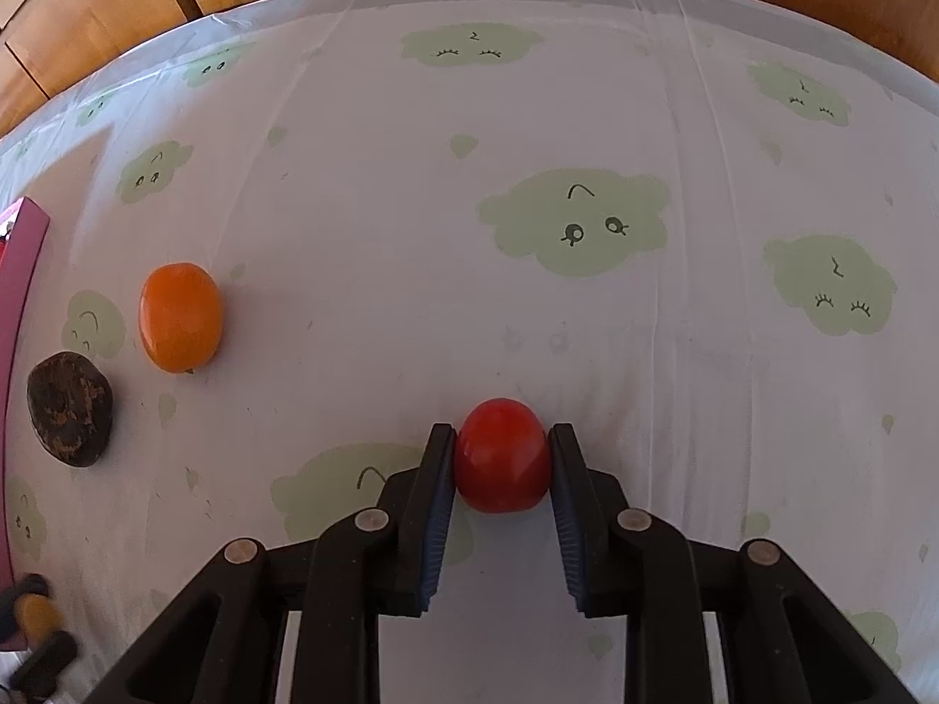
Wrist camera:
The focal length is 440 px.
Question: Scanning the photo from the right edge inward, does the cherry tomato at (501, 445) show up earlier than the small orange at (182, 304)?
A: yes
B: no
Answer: A

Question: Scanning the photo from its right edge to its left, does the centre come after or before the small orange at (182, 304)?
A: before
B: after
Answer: A

